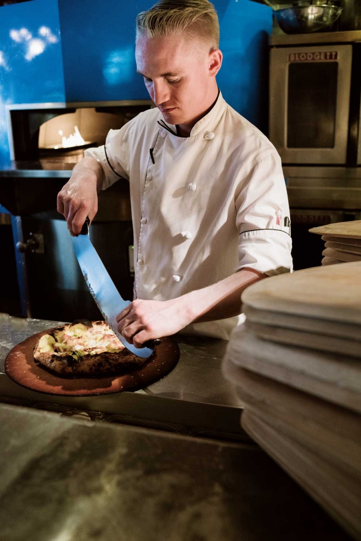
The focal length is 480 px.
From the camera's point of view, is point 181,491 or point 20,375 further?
point 20,375

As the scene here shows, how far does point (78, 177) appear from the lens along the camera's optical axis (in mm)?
2041

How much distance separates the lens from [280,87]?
3.38 meters

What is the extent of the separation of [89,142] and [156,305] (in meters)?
2.91

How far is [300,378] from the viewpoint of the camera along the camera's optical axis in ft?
1.57

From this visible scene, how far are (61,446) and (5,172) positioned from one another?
307 cm

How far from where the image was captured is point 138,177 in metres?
2.20

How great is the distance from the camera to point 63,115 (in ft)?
13.2

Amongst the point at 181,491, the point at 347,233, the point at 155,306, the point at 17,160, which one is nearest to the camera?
the point at 181,491

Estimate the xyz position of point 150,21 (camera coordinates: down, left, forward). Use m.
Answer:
(-0.82, 0.10, 1.60)

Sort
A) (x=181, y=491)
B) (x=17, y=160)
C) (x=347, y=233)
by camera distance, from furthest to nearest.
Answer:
(x=17, y=160) → (x=347, y=233) → (x=181, y=491)

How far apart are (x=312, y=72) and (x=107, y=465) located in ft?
10.9

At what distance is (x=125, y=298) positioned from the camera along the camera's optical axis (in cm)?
355

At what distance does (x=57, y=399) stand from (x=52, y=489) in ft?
2.54

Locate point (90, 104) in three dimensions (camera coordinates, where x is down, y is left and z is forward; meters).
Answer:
(-1.26, 0.68, 3.66)

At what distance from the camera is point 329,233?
41.5 inches

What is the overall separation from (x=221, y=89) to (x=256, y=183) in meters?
2.08

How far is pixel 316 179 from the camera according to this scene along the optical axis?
11.3 ft

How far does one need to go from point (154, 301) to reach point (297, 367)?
2.98 ft

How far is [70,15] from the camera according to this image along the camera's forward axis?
3.55 m

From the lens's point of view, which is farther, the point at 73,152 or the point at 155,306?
the point at 73,152

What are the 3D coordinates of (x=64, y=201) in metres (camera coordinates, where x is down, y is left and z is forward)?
(-0.26, 0.44, 1.85)
